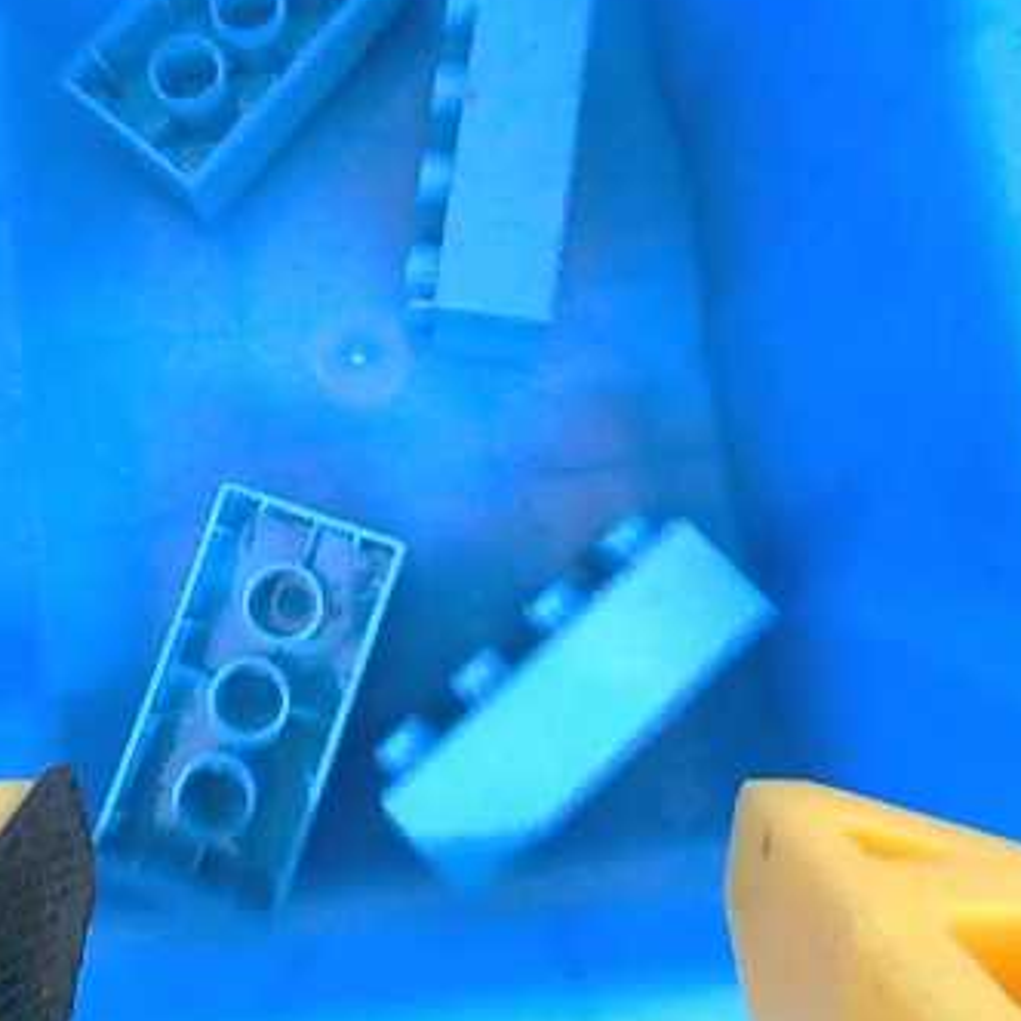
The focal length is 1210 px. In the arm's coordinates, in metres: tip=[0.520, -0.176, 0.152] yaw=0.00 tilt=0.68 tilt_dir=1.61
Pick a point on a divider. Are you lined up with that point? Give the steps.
Divider: at (828, 210)
Spot straight below the gripper: (417, 770)
Error right in the picture ≈ 0.053 m
Error up in the picture ≈ 0.071 m
Picture right, in the arm's axes = (cos(yaw), sin(yaw)) = (cos(0.00), sin(0.00)) = (1.000, 0.000)
Picture up, in the arm's axes = (-sin(yaw), cos(yaw)) = (0.000, 1.000)
Move = error right · picture right + error up · picture up = 0.053 · (1.000, 0.000) + 0.071 · (0.000, 1.000) = (0.053, 0.071) m
Target = tip + move = (0.520, -0.176) + (0.053, 0.071) = (0.573, -0.105) m
Distance to move = √(0.053² + 0.071²) = 0.089 m
Lined up (within 0.02 m)? 0.089 ≥ 0.02, so no
